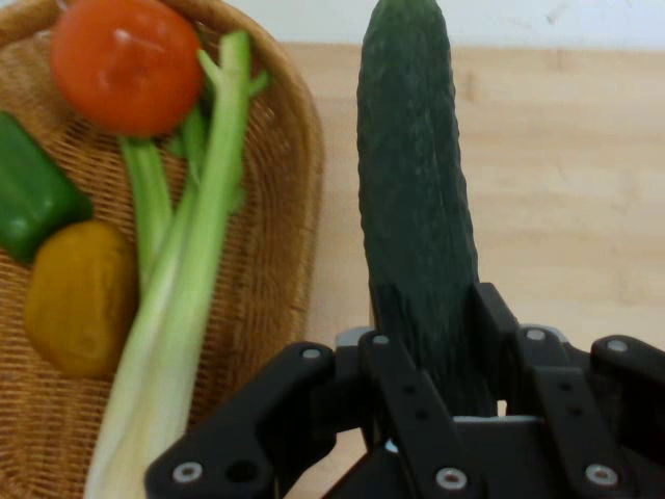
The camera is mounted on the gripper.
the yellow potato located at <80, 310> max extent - 0.091 metres
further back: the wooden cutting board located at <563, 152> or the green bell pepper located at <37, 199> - the wooden cutting board
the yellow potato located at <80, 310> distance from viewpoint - 0.354 metres
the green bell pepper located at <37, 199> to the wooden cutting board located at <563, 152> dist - 0.336 metres
